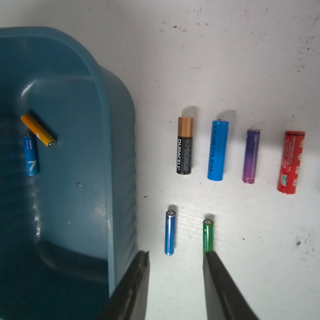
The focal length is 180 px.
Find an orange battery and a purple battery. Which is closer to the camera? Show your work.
Orange battery: at (37, 130), depth ≈ 19.0 cm
Purple battery: at (252, 155), depth ≈ 15.0 cm
Depths: 15.0 < 19.0
Closer to the camera: purple battery
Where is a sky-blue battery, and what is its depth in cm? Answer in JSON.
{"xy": [217, 150], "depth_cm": 15.2}
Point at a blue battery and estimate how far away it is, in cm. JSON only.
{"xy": [31, 155], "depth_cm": 20.2}
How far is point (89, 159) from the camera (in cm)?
19.2
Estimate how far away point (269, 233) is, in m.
0.17
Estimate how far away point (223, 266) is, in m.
0.08
